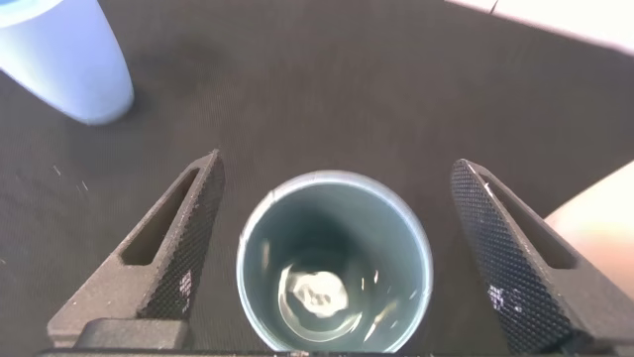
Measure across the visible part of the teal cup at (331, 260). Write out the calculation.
Real size: about 7.1 cm
Edge pixels: (238, 259), (431, 263)
Size in the image = sqrt((431 - 238)^2 + (263 - 259)^2) = 193 px
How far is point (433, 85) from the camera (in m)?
0.294
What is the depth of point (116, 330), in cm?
6.5
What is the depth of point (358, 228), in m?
0.165
